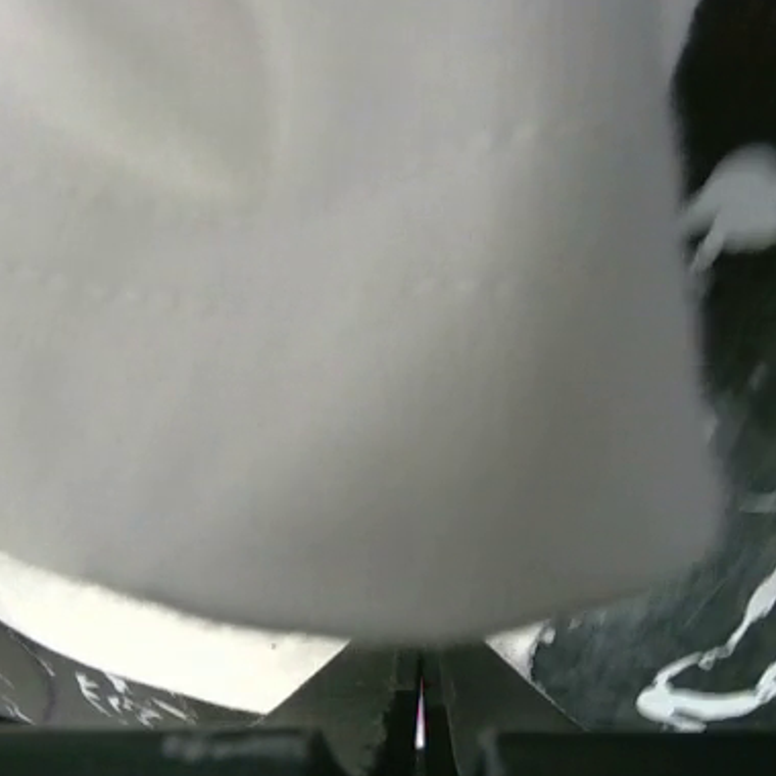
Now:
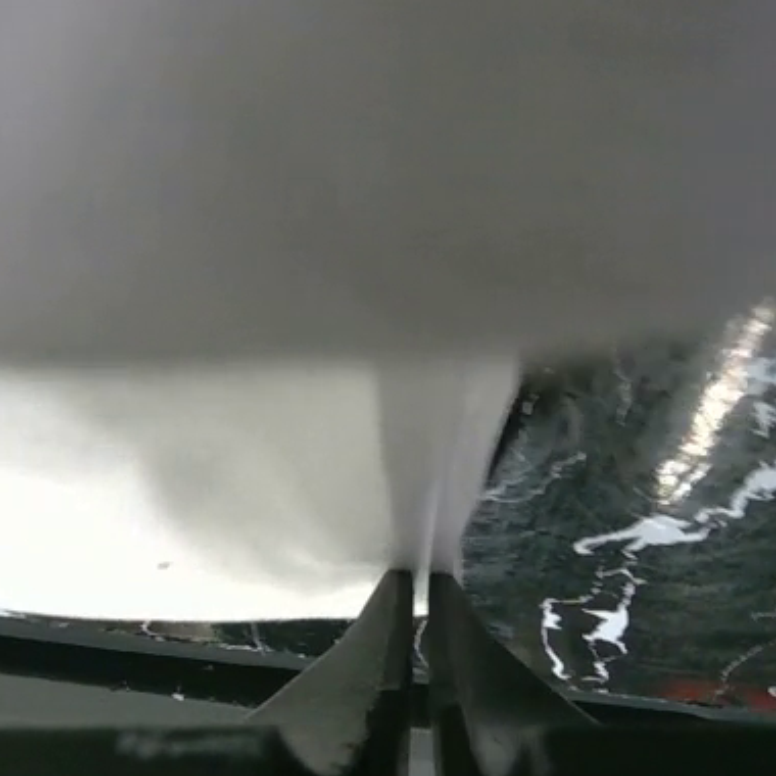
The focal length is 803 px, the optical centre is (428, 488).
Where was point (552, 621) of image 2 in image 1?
out of view
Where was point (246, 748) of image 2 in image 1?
on the gripper
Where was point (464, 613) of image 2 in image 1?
on the gripper
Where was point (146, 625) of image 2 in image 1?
out of view
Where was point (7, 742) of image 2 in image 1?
on the gripper
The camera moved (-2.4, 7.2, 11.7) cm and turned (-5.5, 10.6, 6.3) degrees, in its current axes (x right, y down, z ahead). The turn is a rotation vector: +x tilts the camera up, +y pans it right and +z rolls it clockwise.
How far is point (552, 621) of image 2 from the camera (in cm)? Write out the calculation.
Same point in image 1: out of view, so can't triangulate
Depth by eye: about 17.3 cm
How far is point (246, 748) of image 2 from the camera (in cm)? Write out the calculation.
Same point in image 1: it moves with the camera, so can't triangulate
Depth by eye: about 3.8 cm
